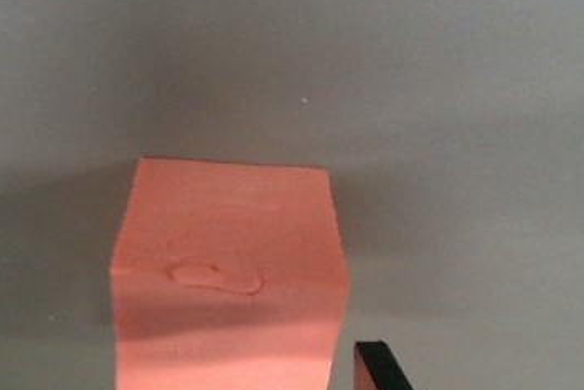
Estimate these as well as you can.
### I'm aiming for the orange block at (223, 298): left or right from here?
right

